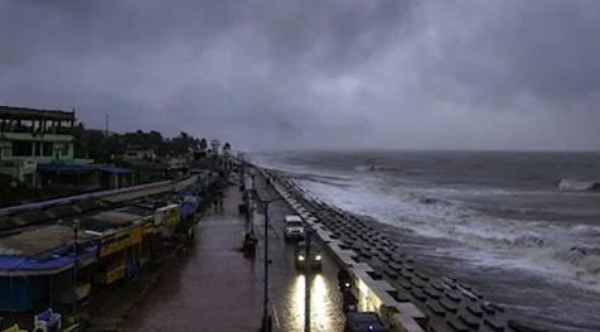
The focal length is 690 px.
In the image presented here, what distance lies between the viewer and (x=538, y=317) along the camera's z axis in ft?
106

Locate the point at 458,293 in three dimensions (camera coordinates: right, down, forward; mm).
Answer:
(8218, 6637, 35963)

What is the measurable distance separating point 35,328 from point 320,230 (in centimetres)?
3303

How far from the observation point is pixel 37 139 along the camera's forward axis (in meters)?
62.2

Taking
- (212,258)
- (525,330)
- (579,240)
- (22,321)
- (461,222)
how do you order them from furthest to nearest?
(461,222)
(579,240)
(212,258)
(525,330)
(22,321)

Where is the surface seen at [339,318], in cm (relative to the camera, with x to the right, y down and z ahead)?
(156, 602, 2697)

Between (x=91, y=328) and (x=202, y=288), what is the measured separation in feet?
27.8

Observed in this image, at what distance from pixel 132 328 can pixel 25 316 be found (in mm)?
3805

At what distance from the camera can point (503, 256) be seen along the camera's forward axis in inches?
1941

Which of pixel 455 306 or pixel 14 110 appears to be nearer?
pixel 455 306

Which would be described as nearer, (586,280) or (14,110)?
(586,280)

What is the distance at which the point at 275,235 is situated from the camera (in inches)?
2089

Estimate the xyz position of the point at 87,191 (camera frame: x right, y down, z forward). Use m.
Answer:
(-17.47, 2.07, 55.74)

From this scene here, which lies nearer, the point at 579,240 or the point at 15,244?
the point at 15,244

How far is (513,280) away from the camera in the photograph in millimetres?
40835

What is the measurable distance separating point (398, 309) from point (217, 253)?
61.8ft

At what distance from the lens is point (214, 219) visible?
62.3 meters

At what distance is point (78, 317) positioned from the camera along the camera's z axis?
24368 millimetres

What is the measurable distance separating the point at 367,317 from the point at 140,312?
9.90 m

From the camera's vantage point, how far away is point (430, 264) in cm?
4592

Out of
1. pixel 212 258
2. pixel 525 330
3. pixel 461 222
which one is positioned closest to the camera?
pixel 525 330

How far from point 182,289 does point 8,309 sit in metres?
8.61

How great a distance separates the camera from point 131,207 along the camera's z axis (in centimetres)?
3941
